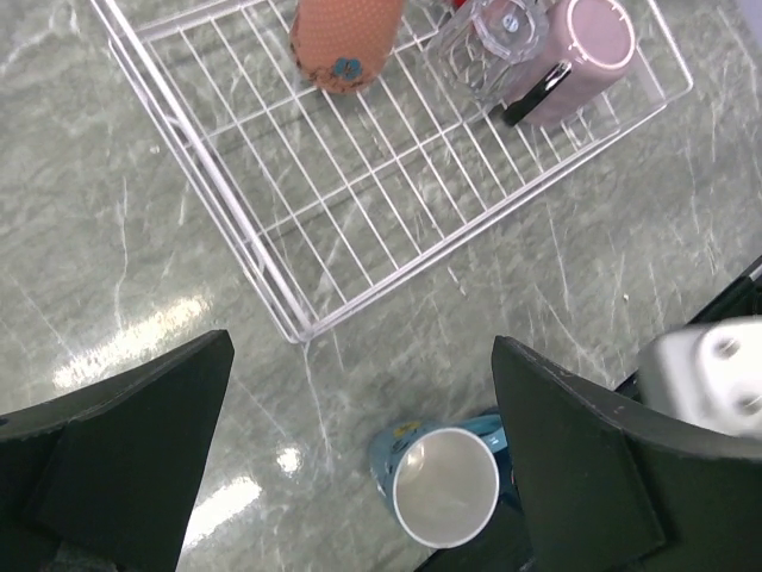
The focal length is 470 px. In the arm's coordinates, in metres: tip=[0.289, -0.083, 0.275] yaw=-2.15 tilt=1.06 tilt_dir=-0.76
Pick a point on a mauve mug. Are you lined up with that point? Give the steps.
Mauve mug: at (588, 53)
Going straight down, the gripper lands at: (281, 354)
Offset right in the picture: about 0.221 m
Offset up in the picture: about 0.244 m
Picture right, in the arm's axes = (cos(yaw), sin(yaw)) = (cos(-2.15), sin(-2.15)) = (-0.547, -0.837)
Picture up, in the arm's axes = (-sin(yaw), cos(yaw)) = (0.837, -0.547)
Move = offset right * picture right + offset up * picture up = 0.221 * (-0.547, -0.837) + 0.244 * (0.837, -0.547) = (0.083, -0.318) m
Target = tip + move = (0.289, -0.083) + (0.083, -0.318) = (0.372, -0.401) m
Length of the move = sqrt(0.083^2 + (-0.318)^2) = 0.329 m
Lined up (within 0.02 m)? 0.329 >= 0.02, so no
